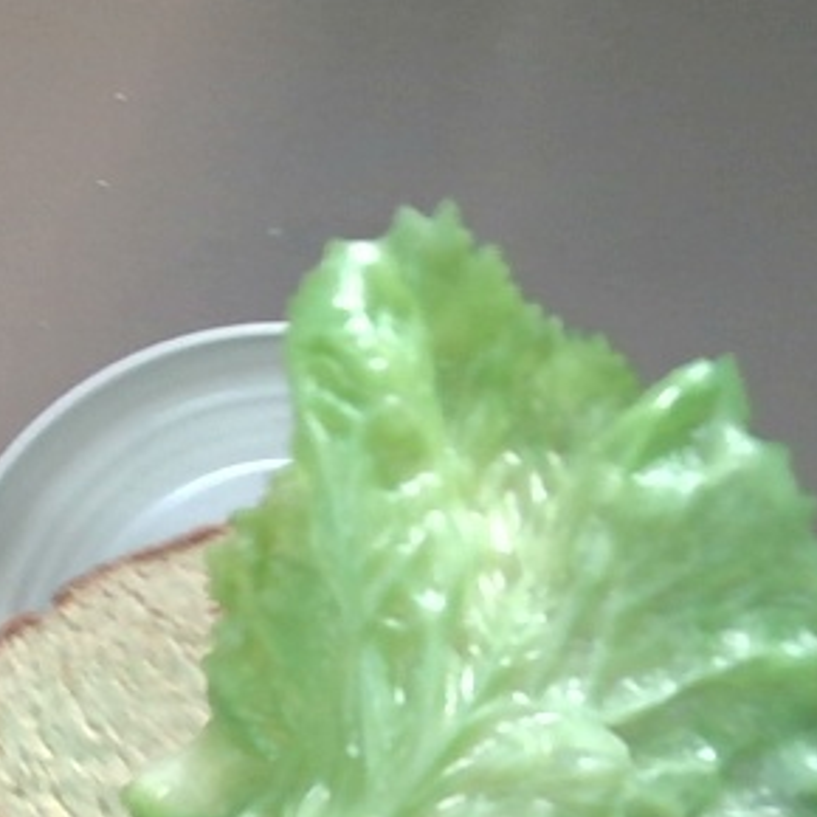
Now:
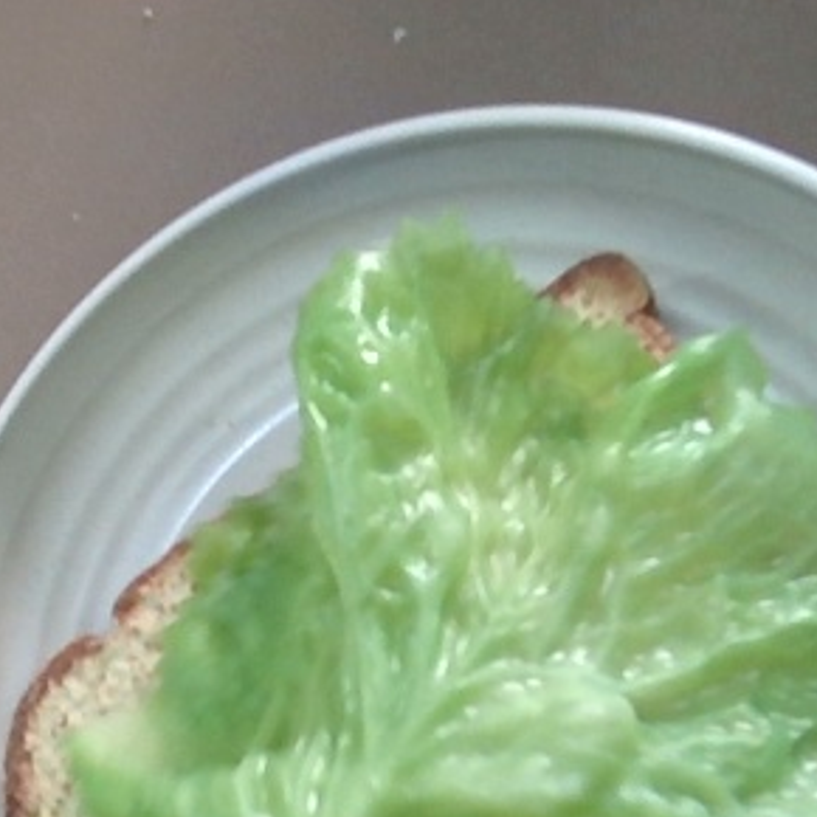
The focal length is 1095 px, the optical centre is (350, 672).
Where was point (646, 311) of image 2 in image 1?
hidden
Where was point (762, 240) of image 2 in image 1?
hidden
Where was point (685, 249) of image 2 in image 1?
hidden
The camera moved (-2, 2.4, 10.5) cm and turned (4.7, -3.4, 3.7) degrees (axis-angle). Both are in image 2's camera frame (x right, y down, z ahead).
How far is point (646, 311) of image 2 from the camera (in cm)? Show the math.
Same point in image 1: hidden, so can't triangulate
Depth ≈ 16.7 cm
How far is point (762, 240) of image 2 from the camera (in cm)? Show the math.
Same point in image 1: hidden, so can't triangulate
Depth ≈ 16.3 cm
